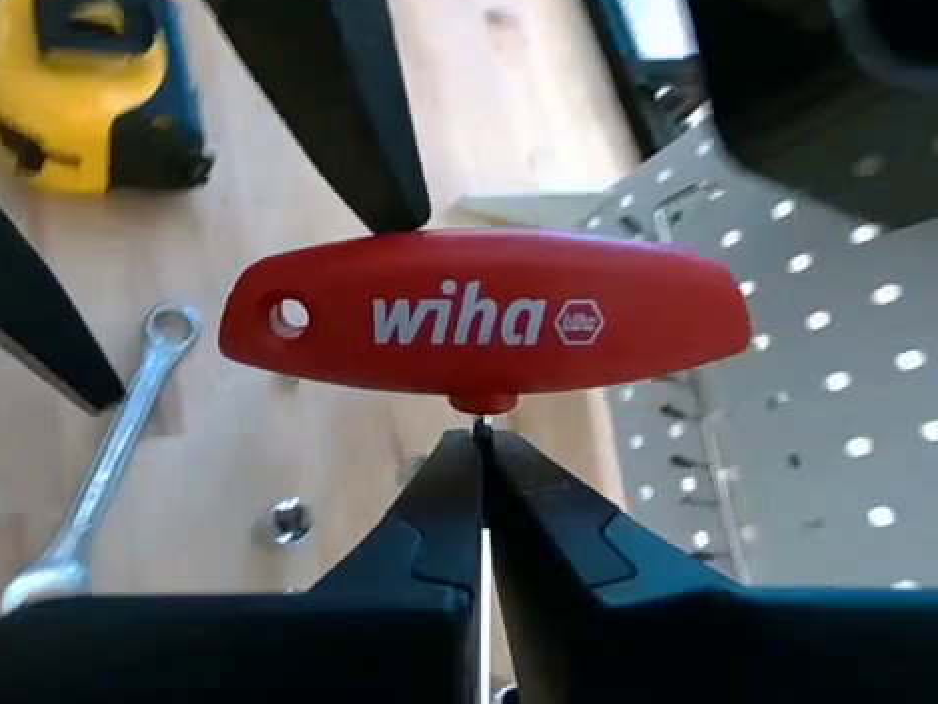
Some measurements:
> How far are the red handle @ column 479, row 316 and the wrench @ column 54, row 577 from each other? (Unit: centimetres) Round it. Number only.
20
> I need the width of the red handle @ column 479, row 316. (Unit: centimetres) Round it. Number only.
3
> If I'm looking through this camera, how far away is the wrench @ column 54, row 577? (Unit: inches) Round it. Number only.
8
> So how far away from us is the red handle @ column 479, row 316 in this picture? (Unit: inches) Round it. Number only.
3
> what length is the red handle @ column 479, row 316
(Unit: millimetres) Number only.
76
